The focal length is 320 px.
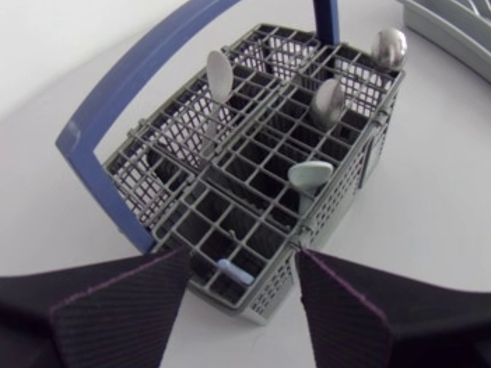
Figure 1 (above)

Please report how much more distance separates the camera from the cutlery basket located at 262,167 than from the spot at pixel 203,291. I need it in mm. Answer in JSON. {"estimate_mm": 33}
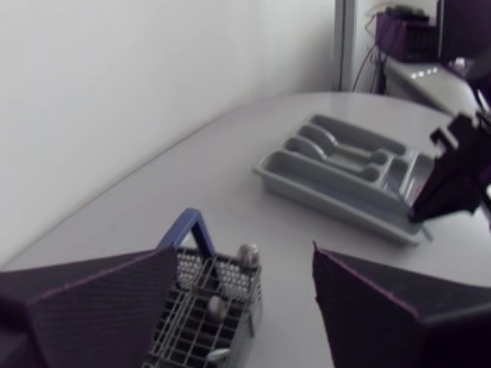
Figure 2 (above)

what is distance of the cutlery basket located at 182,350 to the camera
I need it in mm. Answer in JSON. {"estimate_mm": 306}
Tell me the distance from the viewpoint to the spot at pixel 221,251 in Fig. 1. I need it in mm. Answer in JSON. {"estimate_mm": 175}
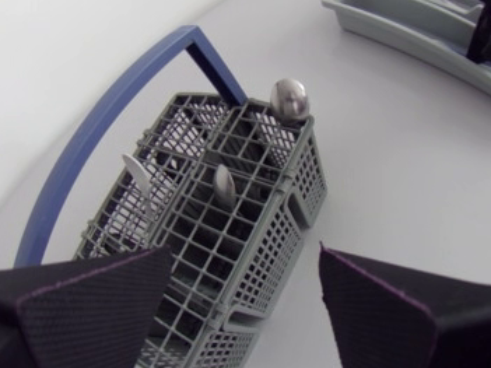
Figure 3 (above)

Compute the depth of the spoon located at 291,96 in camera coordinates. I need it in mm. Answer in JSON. {"estimate_mm": 221}
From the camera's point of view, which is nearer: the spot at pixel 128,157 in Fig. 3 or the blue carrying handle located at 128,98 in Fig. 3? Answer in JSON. {"estimate": "blue carrying handle located at 128,98 in Fig. 3"}
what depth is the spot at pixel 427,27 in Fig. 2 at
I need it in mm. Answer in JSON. {"estimate_mm": 1137}
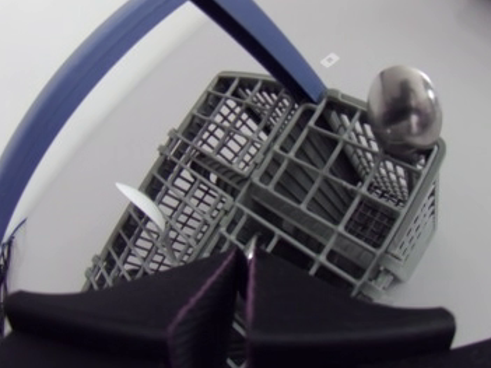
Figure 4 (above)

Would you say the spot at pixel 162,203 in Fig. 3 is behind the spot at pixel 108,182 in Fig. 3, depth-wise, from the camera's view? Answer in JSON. {"estimate": false}
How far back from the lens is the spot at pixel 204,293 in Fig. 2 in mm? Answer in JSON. {"estimate_mm": 363}
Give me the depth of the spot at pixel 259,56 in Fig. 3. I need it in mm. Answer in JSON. {"estimate_mm": 475}
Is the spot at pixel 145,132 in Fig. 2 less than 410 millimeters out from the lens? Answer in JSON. {"estimate": false}
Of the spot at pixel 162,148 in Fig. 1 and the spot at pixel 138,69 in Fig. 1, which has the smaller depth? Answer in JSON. {"estimate": "spot at pixel 138,69 in Fig. 1"}
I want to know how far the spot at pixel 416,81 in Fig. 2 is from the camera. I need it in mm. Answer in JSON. {"estimate_mm": 1097}
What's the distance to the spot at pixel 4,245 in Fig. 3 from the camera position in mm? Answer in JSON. {"estimate_mm": 491}
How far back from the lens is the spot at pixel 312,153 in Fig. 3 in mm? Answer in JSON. {"estimate_mm": 263}
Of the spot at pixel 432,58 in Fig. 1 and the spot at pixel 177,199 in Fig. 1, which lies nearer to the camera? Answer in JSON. {"estimate": "spot at pixel 177,199 in Fig. 1"}
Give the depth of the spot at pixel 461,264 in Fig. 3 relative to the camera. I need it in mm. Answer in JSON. {"estimate_mm": 243}
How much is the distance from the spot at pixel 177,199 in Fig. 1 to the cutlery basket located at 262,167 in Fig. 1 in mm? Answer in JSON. {"estimate_mm": 55}
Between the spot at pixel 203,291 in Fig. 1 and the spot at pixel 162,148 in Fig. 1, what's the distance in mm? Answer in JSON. {"estimate_mm": 106}
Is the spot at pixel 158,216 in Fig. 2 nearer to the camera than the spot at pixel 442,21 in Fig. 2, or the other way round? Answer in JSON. {"estimate": "spot at pixel 158,216 in Fig. 2"}
